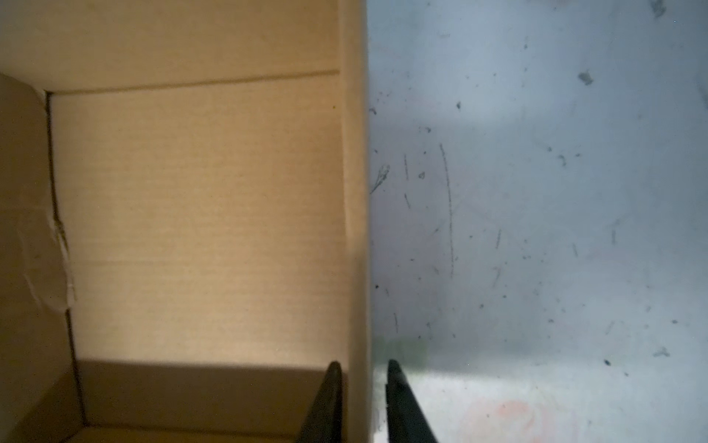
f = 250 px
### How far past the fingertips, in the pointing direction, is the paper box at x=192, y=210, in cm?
4.0

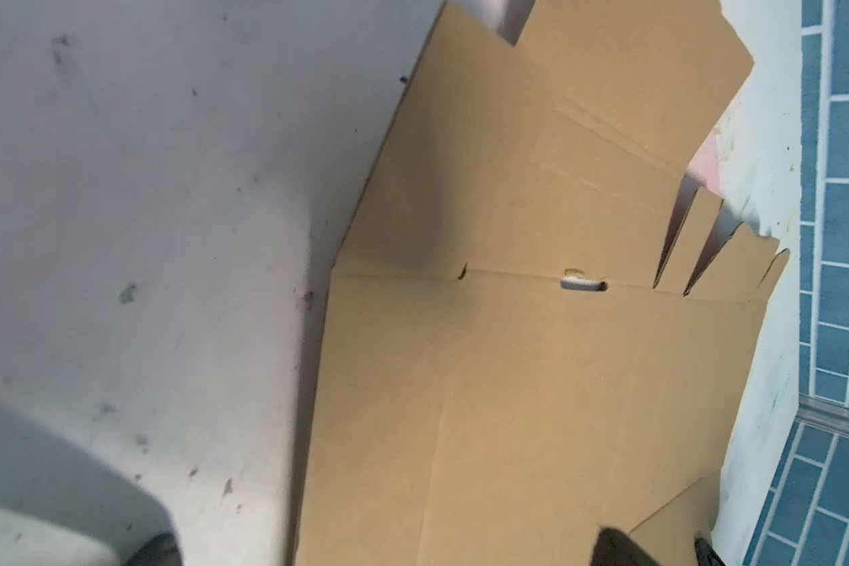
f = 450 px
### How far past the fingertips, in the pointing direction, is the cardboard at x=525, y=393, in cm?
6.8

